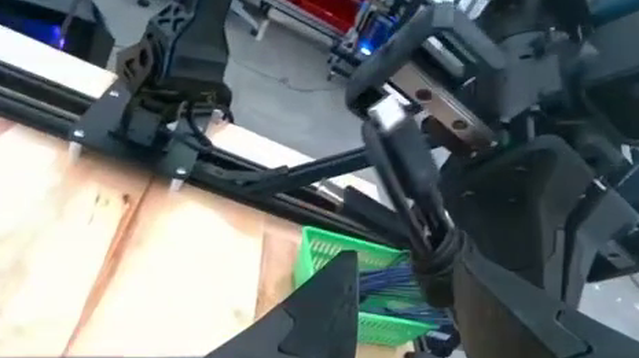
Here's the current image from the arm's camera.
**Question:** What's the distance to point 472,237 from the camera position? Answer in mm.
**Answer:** 179 mm

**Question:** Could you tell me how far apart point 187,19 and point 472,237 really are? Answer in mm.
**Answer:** 378 mm

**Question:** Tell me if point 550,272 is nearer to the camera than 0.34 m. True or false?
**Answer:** true

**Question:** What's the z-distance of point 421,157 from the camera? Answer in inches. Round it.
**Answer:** 5 in

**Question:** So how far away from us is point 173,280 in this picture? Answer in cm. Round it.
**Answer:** 44 cm

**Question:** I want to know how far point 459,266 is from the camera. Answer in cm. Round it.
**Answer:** 10 cm

